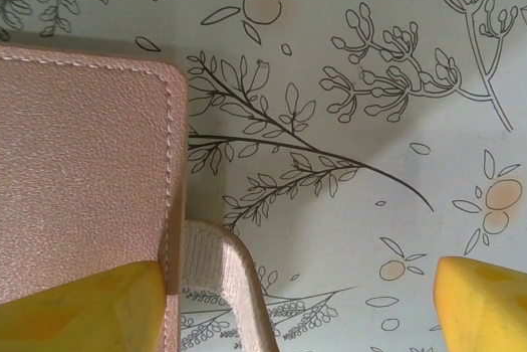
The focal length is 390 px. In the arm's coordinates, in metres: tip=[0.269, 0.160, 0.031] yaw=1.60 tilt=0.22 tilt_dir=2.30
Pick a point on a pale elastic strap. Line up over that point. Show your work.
Pale elastic strap: at (224, 286)
Where the gripper would land: (287, 232)
Offset right in the picture ≈ -0.018 m
Offset up in the picture ≈ -0.011 m
Picture right, in the arm's axes = (cos(yaw), sin(yaw)) = (cos(1.60), sin(1.60)) = (-0.029, 1.000)
Picture up, in the arm's axes = (-sin(yaw), cos(yaw)) = (-1.000, -0.029)
Move = offset right × picture right + offset up × picture up = -0.018 × (-0.029, 1.000) + (-0.011) × (-1.000, -0.029) = (0.012, -0.018) m
Target = tip + move = (0.269, 0.160) + (0.012, -0.018) = (0.281, 0.142) m
Distance to move = √(0.012² + (-0.018)²) = 0.022 m
Lined up already (within 0.02 m)? 0.022 ≥ 0.02, so no
